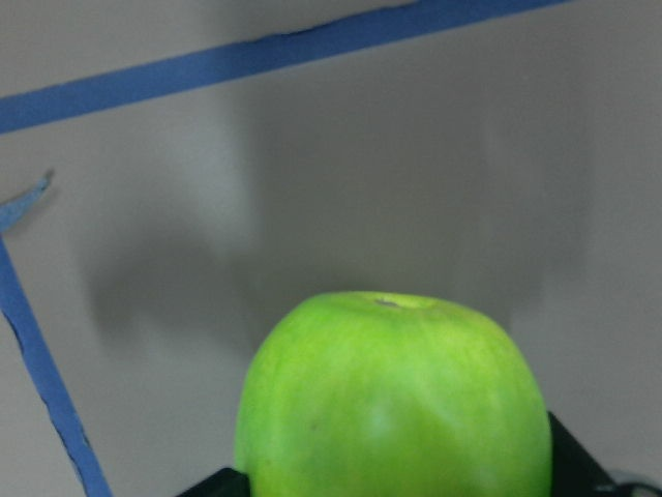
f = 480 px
**Determine whether the green apple is within 6cm of the end-effector fingertips.
a) Yes
b) No**
a

